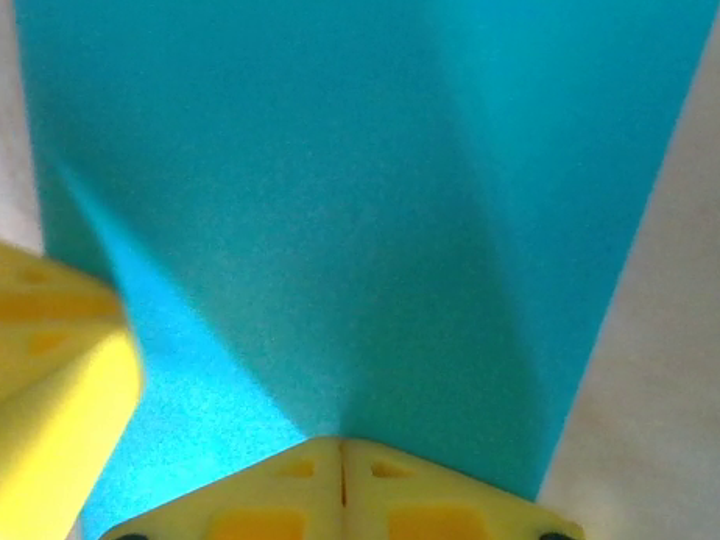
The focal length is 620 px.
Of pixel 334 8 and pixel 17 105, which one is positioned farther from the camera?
pixel 17 105

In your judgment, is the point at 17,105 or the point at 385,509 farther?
the point at 17,105

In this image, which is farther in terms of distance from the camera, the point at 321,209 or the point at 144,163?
the point at 144,163

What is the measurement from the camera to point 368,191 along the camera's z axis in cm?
7.4

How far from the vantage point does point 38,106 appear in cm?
13.1

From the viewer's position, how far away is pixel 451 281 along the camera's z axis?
71 mm

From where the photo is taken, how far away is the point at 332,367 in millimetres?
89

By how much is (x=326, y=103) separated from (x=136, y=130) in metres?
0.05

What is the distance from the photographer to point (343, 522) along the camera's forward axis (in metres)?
0.07

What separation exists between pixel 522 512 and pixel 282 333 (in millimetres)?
42

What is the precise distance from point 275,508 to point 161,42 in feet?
0.23

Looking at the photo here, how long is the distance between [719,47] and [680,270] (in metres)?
0.02

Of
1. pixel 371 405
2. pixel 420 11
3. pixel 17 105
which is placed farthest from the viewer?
pixel 17 105

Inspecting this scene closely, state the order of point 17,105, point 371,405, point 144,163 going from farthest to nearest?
point 17,105 → point 144,163 → point 371,405

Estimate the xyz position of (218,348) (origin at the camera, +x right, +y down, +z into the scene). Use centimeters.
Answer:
(-2.5, 1.4, 10.7)

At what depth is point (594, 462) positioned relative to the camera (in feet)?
0.22

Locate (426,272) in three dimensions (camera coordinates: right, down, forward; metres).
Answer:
(0.008, 0.000, 0.073)

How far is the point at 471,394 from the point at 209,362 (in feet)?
0.18

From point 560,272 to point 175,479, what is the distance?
103 millimetres

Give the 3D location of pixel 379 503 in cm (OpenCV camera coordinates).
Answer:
(0.2, 2.7, 7.2)

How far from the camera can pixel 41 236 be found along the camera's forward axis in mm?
153

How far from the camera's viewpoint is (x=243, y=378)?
0.10m

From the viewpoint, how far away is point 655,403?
59 millimetres
